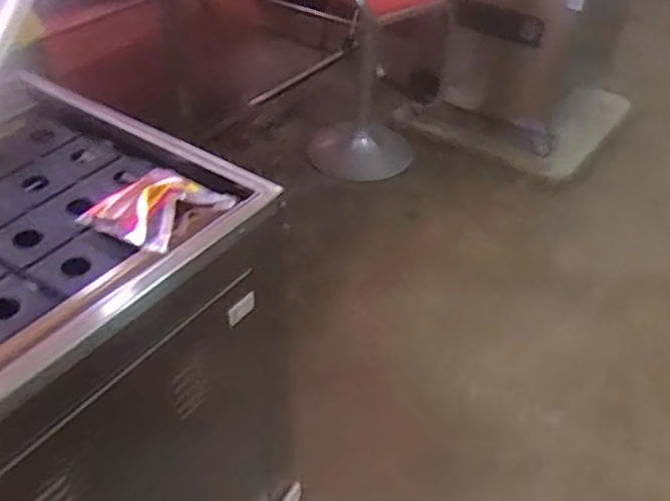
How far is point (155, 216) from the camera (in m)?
0.841
